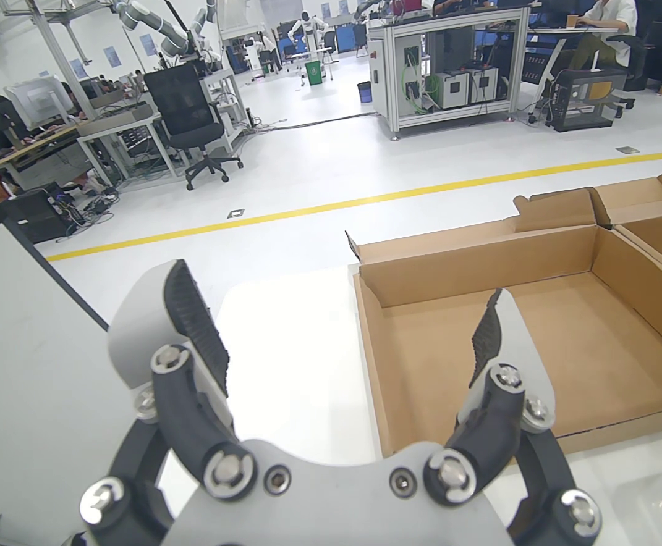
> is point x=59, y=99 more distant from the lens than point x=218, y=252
Yes.
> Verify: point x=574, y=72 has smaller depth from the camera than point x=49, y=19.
Yes.
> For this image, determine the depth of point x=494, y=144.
7.8ft.
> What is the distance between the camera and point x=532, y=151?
7.1ft.
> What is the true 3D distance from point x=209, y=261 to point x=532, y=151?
8.1ft.
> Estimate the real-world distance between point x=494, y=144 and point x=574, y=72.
2.6ft.
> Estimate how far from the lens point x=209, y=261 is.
6.2ft.
